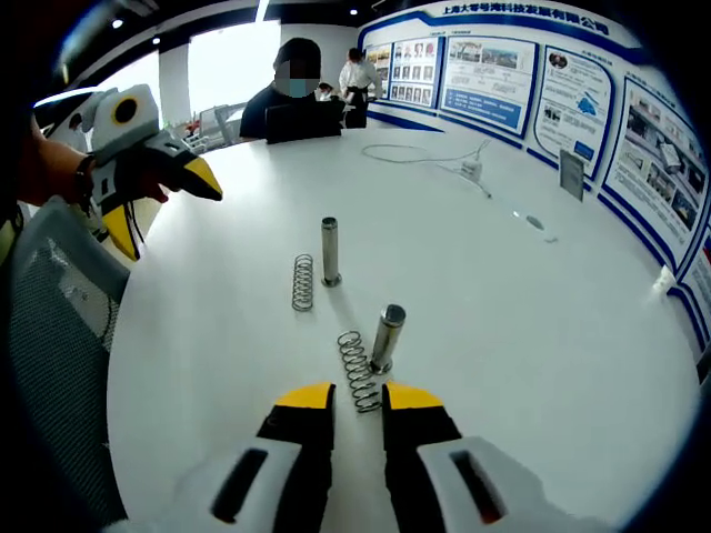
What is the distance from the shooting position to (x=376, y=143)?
0.56 meters

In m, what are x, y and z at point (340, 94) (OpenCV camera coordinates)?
(-0.218, -2.040, 2.082)

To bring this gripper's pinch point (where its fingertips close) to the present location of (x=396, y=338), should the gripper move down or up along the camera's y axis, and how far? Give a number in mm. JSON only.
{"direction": "up", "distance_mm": 31}

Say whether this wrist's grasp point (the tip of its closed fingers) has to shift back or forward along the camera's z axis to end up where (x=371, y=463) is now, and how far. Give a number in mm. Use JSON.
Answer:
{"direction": "back", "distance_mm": 28}

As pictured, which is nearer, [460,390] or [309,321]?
[460,390]

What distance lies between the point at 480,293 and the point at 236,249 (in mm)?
243

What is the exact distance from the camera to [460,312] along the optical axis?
176mm

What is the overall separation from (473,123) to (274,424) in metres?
2.76

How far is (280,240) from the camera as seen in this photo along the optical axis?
231 mm

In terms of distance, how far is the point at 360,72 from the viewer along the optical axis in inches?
71.98

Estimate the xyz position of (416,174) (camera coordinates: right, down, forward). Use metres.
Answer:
(0.103, -0.182, 0.393)

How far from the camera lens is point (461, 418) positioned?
116 millimetres

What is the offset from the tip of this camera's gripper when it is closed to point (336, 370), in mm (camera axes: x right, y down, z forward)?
(-19, -1, 13)

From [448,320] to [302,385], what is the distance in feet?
0.38

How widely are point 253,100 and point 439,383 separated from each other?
111.8 centimetres

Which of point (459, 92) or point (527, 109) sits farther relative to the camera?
point (459, 92)

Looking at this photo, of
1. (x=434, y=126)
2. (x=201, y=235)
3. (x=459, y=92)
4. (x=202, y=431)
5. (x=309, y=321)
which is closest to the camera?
(x=202, y=431)

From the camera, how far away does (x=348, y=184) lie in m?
0.34

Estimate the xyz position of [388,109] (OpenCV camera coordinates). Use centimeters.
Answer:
(46.1, -266.7, 308.1)

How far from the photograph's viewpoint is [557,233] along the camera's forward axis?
30.2 centimetres

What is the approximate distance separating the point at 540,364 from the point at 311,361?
0.18 m

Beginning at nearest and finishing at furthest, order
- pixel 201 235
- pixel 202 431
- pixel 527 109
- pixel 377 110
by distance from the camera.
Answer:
pixel 202 431 → pixel 201 235 → pixel 527 109 → pixel 377 110

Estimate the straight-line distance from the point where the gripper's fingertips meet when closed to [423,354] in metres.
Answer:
0.05

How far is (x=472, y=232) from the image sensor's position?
0.27m

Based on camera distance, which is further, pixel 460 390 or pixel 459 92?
pixel 459 92

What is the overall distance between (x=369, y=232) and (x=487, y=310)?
0.14 m

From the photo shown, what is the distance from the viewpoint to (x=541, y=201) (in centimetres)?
40.7
